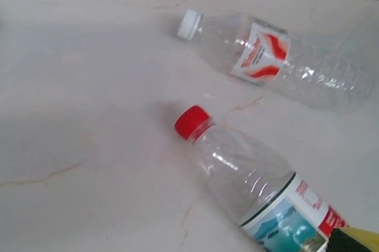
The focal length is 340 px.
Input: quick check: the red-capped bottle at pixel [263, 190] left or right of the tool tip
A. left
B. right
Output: B. right
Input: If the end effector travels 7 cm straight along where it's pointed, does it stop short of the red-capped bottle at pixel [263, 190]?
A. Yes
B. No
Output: A. Yes
